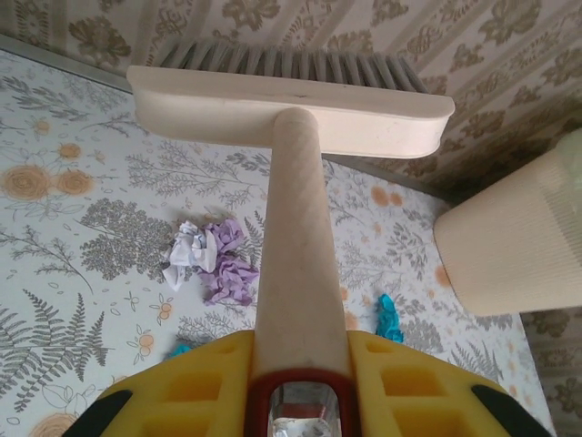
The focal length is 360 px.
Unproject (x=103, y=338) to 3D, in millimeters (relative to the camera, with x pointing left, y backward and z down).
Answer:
(180, -331, 112)

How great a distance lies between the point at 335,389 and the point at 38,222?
376 millimetres

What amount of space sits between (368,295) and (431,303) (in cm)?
13.5

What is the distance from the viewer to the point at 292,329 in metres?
0.077

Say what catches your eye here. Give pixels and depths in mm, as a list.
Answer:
- purple wad [227,269]: 400 mm

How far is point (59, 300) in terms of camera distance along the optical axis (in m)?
0.326

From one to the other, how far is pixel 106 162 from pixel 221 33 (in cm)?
20.6

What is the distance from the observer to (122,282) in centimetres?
35.9

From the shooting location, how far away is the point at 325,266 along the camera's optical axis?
0.302 feet

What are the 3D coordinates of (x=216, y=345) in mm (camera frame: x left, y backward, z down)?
(17, -79, 28)

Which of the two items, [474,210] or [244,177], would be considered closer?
[244,177]

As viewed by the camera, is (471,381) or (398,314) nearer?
(471,381)

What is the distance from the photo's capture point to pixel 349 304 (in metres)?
0.496

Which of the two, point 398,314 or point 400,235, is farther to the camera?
point 400,235

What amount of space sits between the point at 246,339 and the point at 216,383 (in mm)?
14

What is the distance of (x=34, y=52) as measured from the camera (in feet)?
1.399

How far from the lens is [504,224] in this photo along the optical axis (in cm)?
54.0

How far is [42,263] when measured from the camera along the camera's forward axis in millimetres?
330
